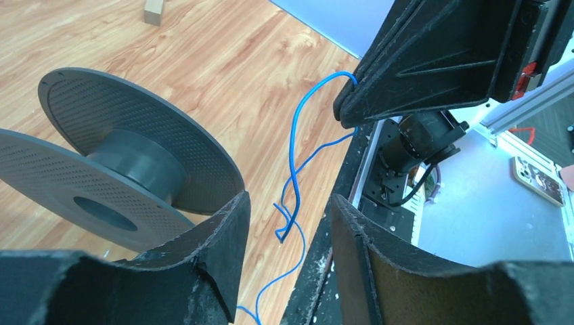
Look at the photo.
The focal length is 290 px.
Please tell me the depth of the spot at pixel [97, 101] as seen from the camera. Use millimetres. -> ~223 mm.
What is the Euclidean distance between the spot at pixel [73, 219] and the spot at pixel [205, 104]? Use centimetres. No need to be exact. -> ~24 cm.
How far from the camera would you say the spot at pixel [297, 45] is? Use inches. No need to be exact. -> ~24 in.
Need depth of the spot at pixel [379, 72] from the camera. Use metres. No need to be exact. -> ~0.14 m.
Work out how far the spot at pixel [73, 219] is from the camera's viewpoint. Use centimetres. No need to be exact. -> ~28 cm.
